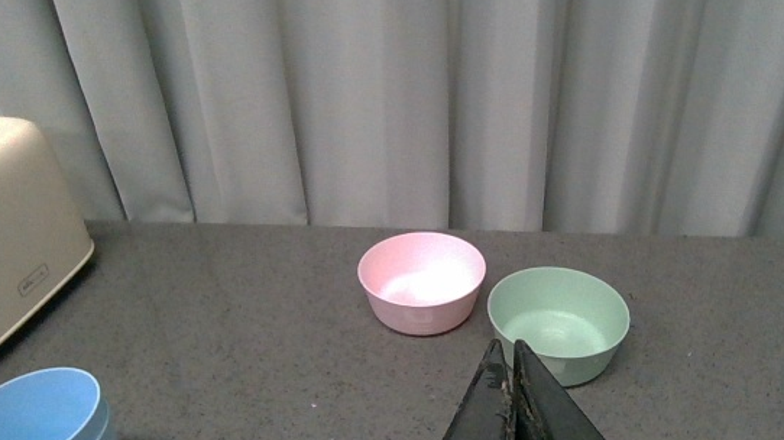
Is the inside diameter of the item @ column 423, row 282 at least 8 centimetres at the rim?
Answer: yes
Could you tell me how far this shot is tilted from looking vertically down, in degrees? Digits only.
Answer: 61
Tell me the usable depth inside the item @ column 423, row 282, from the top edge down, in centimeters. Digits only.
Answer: 4
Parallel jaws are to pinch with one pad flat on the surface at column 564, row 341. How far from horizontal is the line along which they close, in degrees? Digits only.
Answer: 86
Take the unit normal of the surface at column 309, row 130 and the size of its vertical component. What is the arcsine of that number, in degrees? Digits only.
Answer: 1
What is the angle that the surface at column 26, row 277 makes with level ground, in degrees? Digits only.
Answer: 88
